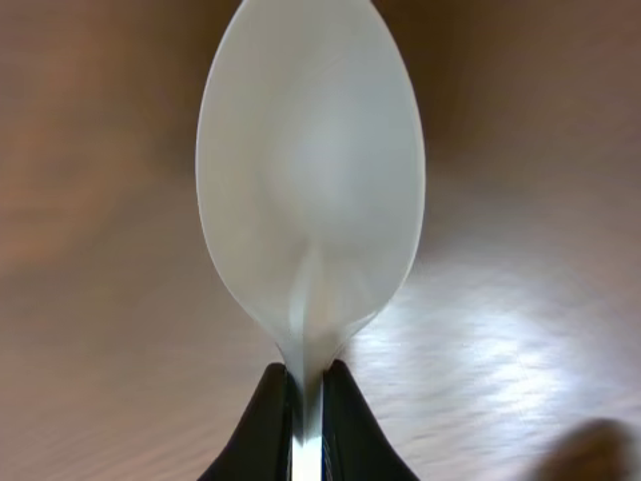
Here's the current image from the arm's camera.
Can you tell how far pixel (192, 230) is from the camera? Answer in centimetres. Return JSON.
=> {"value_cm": 11.9}
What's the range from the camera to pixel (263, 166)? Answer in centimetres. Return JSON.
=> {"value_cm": 9.3}
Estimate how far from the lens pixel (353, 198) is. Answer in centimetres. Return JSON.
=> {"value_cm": 9.3}
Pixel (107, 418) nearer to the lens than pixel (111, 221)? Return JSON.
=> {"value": false}
